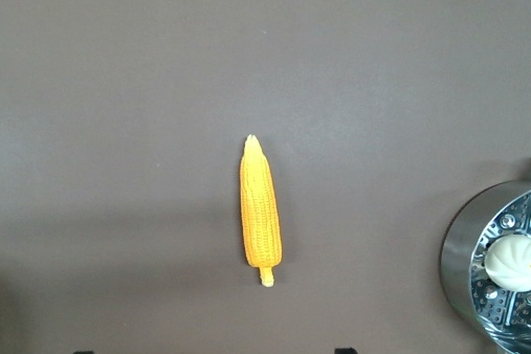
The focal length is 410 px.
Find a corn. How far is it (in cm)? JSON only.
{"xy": [260, 212], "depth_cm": 53.8}
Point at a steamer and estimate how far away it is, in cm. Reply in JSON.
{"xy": [518, 268], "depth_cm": 53.7}
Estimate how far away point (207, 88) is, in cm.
56.1
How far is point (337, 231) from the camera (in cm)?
58.1
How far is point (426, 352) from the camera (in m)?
0.597
